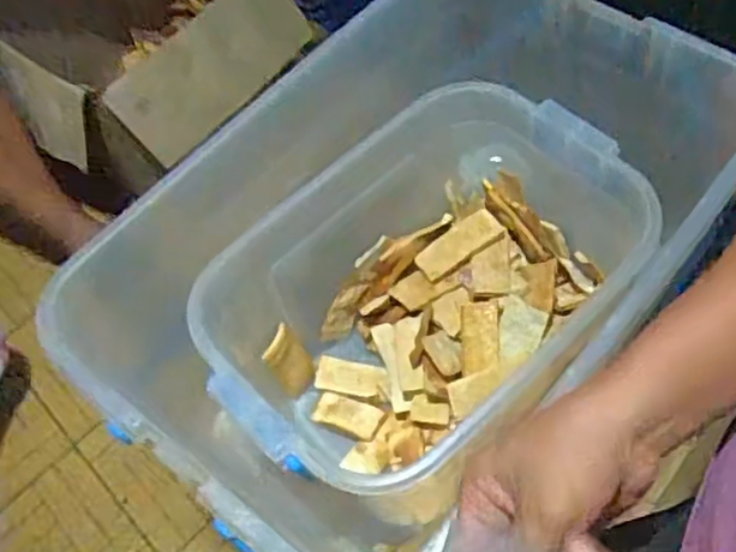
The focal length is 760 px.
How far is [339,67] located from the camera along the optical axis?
2.142 ft

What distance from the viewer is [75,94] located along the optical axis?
110.2 centimetres

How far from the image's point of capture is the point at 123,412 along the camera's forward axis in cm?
48.6

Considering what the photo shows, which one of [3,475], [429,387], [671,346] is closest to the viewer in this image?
[671,346]

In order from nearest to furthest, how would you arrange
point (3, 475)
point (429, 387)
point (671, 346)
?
point (671, 346), point (429, 387), point (3, 475)

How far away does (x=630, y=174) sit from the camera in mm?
584

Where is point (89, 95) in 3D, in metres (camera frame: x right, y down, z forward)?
(-0.363, -0.242, 1.104)

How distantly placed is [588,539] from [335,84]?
1.499 feet

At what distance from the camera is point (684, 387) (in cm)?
32.3

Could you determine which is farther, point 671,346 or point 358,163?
point 358,163

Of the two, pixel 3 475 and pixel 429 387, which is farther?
pixel 3 475

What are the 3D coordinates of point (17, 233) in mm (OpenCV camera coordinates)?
(-531, -63, 1284)

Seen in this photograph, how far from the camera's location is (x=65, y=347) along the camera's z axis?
0.500 meters

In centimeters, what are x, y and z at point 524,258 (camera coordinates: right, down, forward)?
(15.2, -1.6, 70.5)

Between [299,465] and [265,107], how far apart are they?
28.3cm

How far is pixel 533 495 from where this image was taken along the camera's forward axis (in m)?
0.318

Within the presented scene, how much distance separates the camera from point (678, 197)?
71.3cm

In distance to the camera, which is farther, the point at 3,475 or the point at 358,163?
the point at 3,475

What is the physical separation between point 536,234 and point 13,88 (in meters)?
0.738

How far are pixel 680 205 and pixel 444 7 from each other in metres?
0.296

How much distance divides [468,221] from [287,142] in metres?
0.177

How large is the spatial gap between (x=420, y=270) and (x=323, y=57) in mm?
201

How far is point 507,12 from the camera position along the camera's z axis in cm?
63.9
